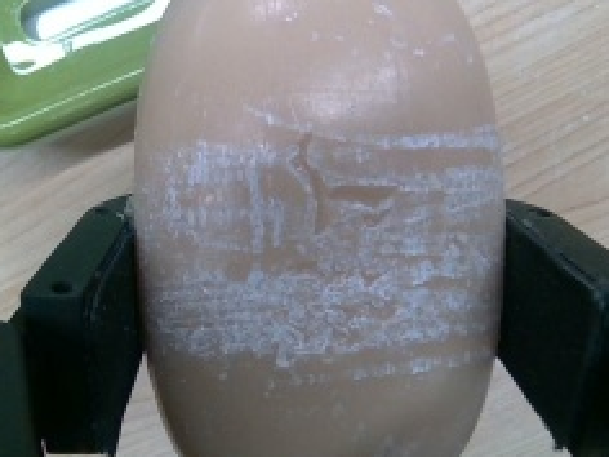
Which is the far one, the green slotted soap dish or the spot at pixel column 181, row 122?
The green slotted soap dish.
